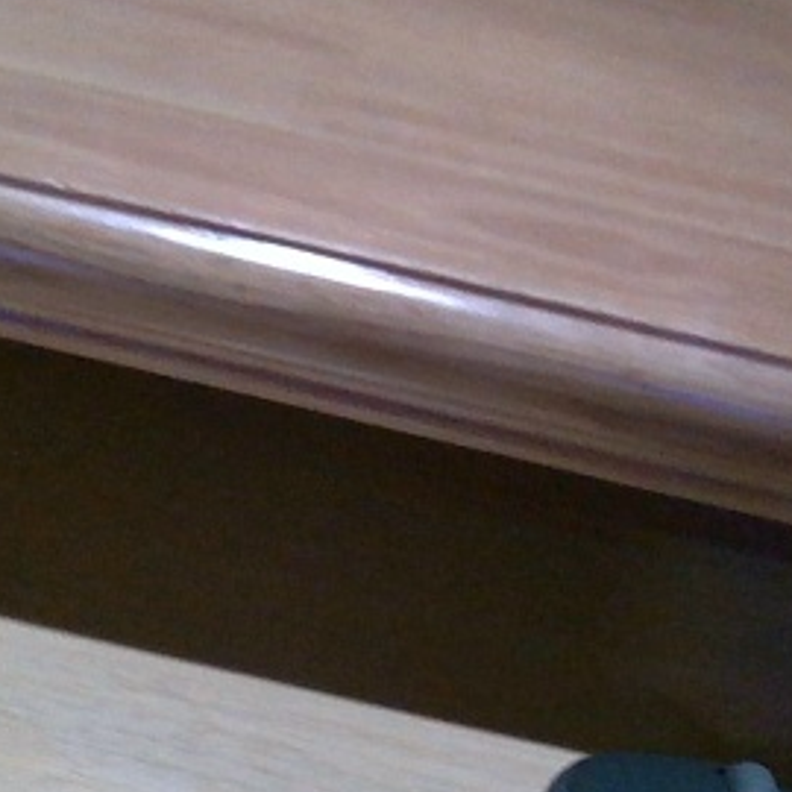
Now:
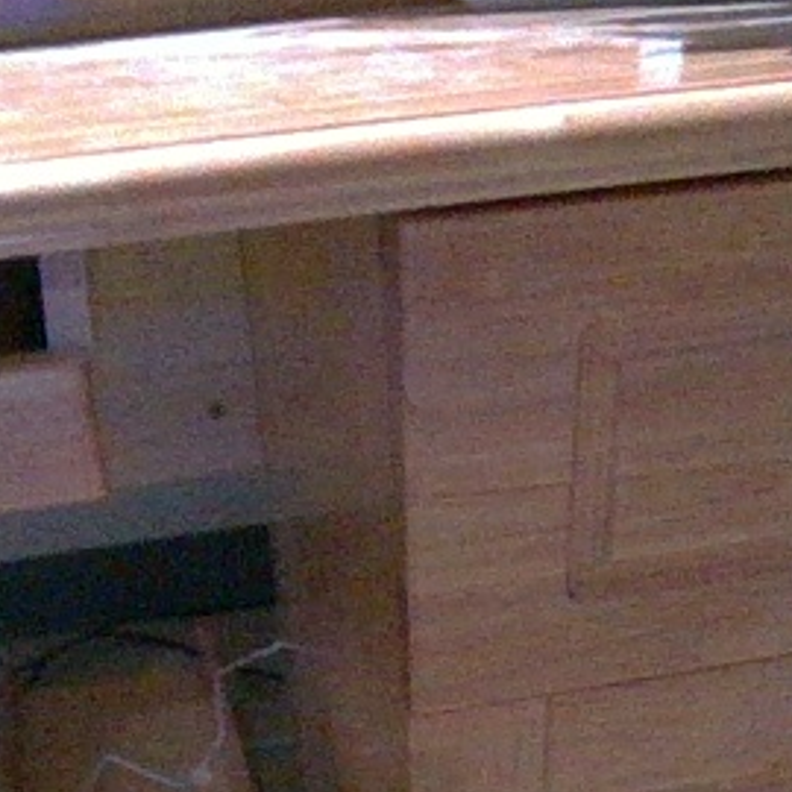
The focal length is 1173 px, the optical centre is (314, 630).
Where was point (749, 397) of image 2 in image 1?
out of view
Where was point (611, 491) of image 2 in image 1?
out of view
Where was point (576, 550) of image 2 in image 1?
out of view
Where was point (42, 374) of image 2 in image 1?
out of view
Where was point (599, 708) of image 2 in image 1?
out of view
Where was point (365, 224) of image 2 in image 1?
out of view
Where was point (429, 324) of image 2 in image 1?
out of view
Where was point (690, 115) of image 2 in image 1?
out of view
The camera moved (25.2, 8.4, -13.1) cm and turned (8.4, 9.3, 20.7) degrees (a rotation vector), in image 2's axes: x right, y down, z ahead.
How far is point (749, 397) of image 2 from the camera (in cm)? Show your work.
Match in image 1: out of view, so can't triangulate
Estimated depth ≈ 41.6 cm
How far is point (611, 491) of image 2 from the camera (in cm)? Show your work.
Match in image 1: out of view, so can't triangulate
Estimated depth ≈ 42.7 cm
